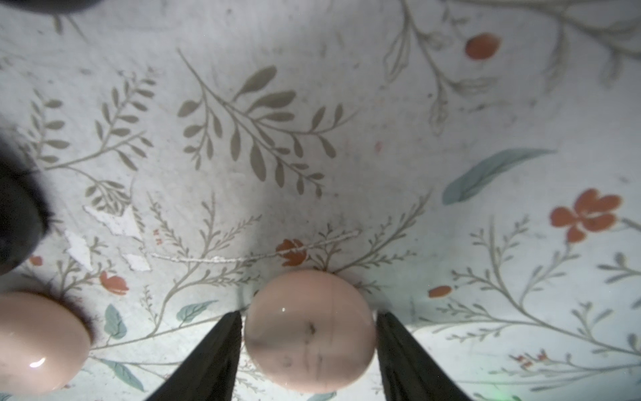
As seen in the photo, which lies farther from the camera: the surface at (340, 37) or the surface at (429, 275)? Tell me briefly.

The surface at (429, 275).

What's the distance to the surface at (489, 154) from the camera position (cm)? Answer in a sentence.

I'd say 6.8 cm.

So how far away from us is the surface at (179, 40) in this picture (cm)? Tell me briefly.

About 6.1 cm.

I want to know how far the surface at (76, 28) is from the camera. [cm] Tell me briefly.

Somewhere near 6.1 cm.

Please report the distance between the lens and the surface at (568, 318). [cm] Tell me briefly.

9.2 cm from the camera.

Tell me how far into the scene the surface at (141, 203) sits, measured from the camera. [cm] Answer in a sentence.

The surface at (141, 203) sits about 8.2 cm away.

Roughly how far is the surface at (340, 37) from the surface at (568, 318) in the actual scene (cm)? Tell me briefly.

roughly 13.4 cm

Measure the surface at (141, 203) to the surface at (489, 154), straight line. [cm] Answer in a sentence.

My estimate is 11.8 cm.

